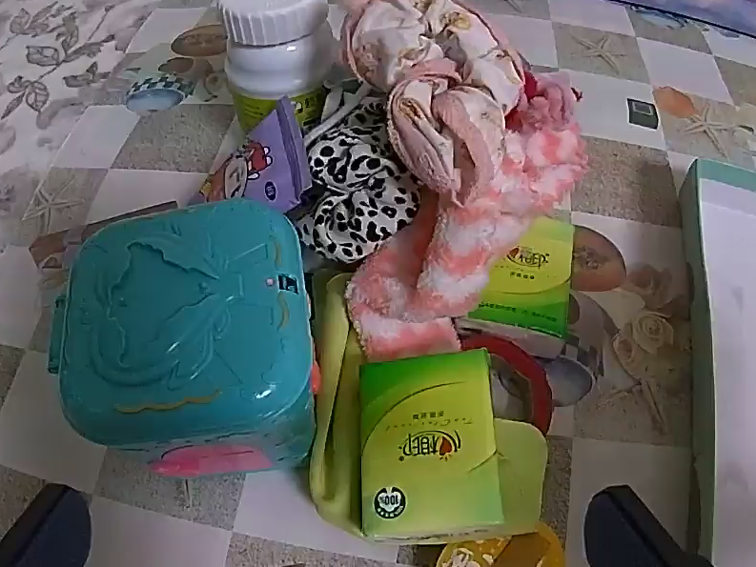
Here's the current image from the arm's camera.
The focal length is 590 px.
The green tissue pack seen at [429, 460] less wide than 2 cm?
Options: Yes | No
Answer: No
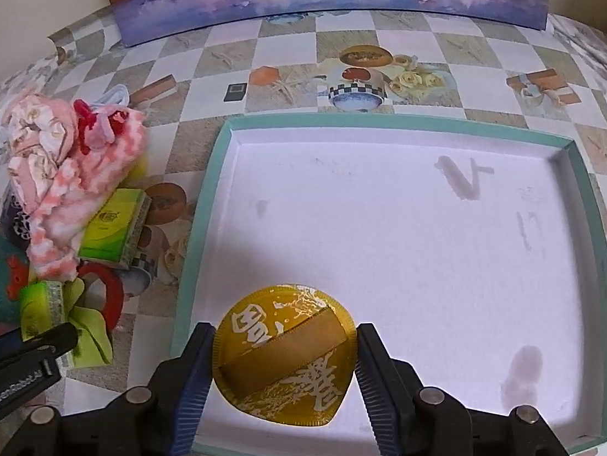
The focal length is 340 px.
The yellow pouch seen at [309, 389] less wide than 10 cm?
Options: No | Yes
Answer: Yes
